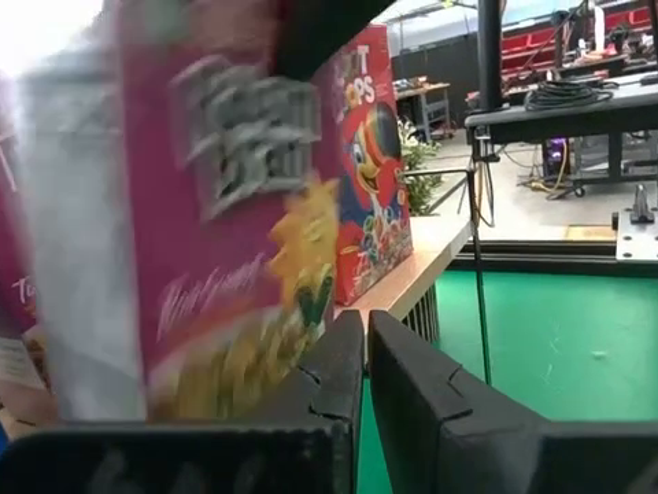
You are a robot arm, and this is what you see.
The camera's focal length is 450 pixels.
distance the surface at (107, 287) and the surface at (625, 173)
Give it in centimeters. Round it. Roughly 371 centimeters.
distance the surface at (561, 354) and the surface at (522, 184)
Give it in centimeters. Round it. Roughly 362 centimeters.
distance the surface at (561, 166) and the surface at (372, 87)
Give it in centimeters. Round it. Roughly 380 centimeters.
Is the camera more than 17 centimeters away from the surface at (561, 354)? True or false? True.
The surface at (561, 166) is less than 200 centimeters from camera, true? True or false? False.
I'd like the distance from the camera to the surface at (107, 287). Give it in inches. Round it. The depth is 3 inches.
